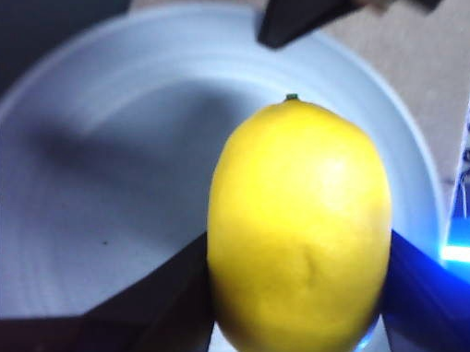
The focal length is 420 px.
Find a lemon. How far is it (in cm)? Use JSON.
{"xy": [300, 205], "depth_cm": 9.8}
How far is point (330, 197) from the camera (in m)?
0.10
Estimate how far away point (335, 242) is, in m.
0.10
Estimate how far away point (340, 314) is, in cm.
10.3
